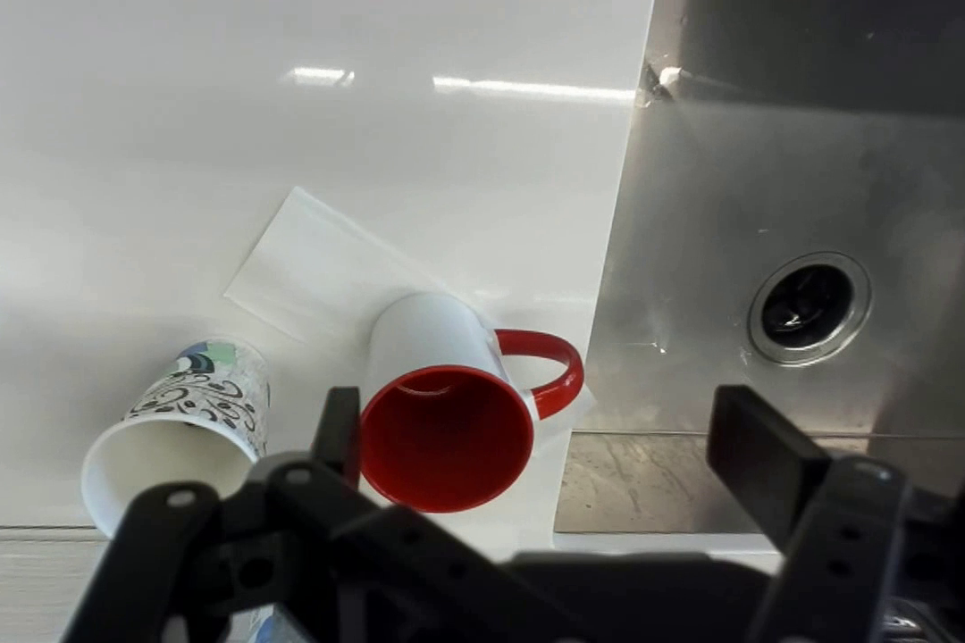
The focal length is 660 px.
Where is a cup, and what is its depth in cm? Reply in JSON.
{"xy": [191, 445], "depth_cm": 42.6}
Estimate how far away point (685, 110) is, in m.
1.014
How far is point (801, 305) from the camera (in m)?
1.165
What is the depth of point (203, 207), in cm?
36.6
